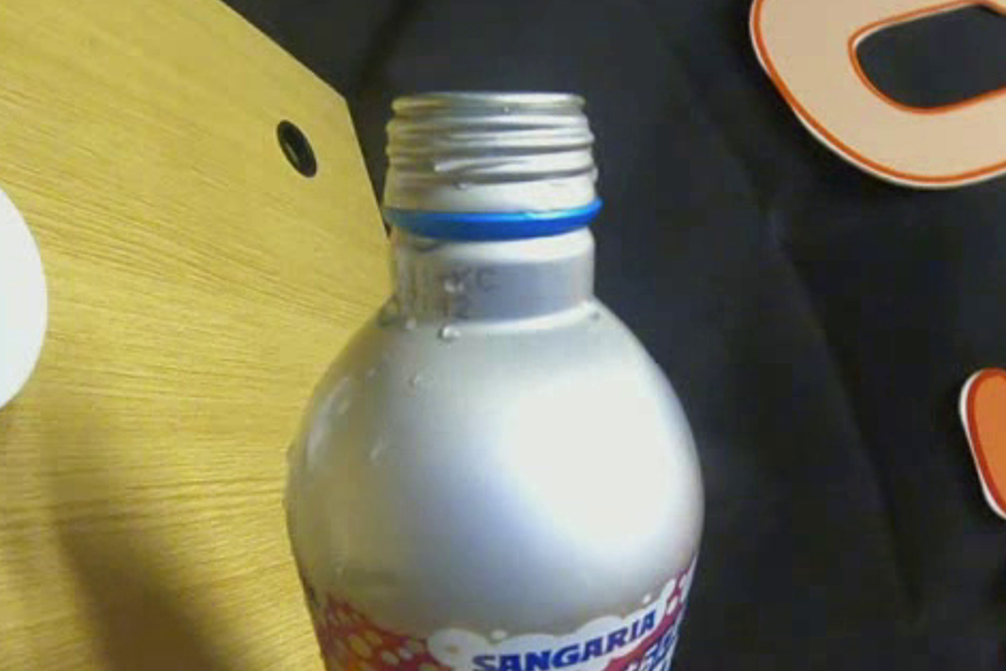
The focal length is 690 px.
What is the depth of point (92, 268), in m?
0.280
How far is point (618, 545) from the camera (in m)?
0.078
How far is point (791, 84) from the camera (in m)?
0.439
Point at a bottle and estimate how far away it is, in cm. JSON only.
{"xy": [490, 462], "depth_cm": 7.5}
